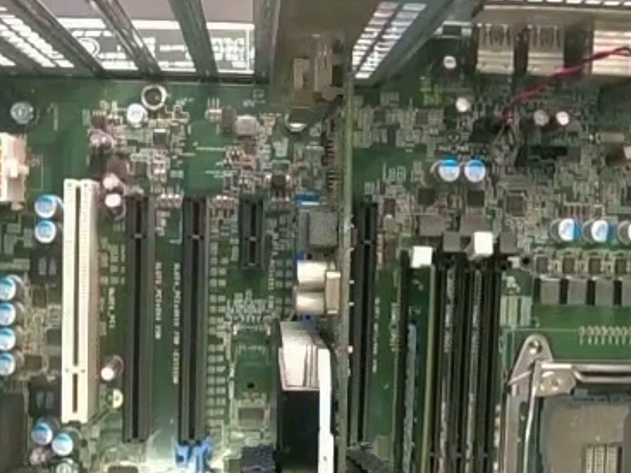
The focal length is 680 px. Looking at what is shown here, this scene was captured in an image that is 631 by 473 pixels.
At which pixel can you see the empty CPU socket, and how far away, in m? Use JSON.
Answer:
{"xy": [609, 456], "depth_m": 0.263}

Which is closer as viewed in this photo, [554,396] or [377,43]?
[377,43]

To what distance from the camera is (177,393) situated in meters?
0.248

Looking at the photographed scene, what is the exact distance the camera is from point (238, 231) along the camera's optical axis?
9.82 inches

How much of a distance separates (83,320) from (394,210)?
120 mm

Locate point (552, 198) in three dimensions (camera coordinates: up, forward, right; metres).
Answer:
(0.014, 0.260, 0.089)

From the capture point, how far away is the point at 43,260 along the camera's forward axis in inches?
9.45

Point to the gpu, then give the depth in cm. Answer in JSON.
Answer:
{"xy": [306, 405], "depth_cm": 13.2}

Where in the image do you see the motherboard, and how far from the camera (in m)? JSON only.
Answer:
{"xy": [238, 405], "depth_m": 0.250}

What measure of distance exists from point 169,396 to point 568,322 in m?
0.153

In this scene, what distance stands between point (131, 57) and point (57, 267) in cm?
8.0

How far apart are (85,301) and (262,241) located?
6.7 centimetres

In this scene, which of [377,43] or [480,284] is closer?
[377,43]

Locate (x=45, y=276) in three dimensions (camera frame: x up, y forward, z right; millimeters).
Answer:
(-14, 241, -98)

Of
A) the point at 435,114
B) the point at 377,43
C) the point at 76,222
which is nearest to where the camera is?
the point at 377,43

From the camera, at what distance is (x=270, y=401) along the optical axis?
0.252 metres

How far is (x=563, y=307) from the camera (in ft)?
0.856

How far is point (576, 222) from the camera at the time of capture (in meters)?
0.258

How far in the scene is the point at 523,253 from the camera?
259 mm

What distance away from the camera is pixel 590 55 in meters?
0.233
